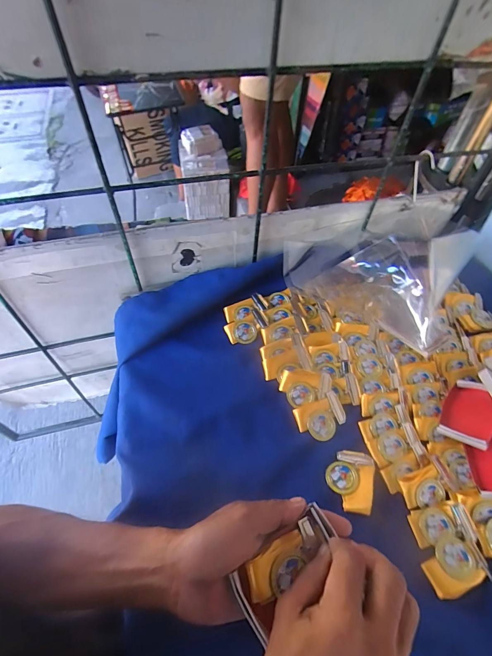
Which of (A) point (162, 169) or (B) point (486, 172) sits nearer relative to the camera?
(B) point (486, 172)

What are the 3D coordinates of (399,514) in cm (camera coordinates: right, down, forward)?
(18.0, 21.8, 38.5)

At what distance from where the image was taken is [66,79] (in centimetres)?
33.9

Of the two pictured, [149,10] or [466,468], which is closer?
[149,10]

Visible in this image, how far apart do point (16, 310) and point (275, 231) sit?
1.524 ft

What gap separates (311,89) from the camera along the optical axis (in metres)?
1.363

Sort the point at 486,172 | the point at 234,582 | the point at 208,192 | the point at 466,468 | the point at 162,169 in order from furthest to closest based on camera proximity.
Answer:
1. the point at 162,169
2. the point at 208,192
3. the point at 486,172
4. the point at 466,468
5. the point at 234,582

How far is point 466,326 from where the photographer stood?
53.6 cm

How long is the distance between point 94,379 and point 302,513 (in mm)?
683

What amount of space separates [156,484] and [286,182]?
1.410 m

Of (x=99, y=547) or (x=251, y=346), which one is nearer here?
(x=99, y=547)

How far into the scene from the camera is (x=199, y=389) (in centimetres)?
47.2

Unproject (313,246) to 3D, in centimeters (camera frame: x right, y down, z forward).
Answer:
(12.4, -15.0, 60.5)

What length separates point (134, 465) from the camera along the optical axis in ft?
1.322

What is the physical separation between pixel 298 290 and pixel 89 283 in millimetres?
356

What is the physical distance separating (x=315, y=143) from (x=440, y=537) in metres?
1.669

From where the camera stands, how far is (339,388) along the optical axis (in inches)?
18.55

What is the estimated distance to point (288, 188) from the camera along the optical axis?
1504 mm

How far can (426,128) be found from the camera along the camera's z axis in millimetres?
1593

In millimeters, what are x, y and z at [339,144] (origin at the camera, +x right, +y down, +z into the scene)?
(459, -902, 1621)

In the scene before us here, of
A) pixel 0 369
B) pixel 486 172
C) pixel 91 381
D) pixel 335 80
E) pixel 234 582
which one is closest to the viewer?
pixel 234 582

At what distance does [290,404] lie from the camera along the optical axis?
1.513ft

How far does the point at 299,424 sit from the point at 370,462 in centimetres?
9.8
